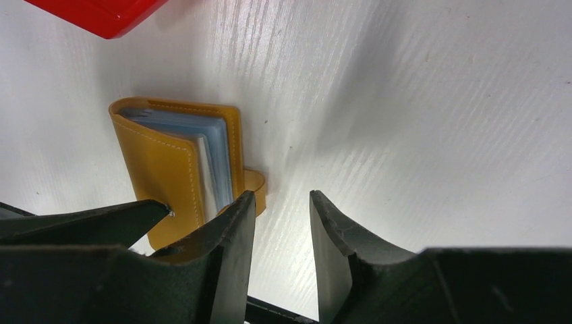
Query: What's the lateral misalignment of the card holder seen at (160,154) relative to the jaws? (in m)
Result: left 0.061 meters
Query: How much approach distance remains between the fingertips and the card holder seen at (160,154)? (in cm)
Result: about 1.5 centimeters
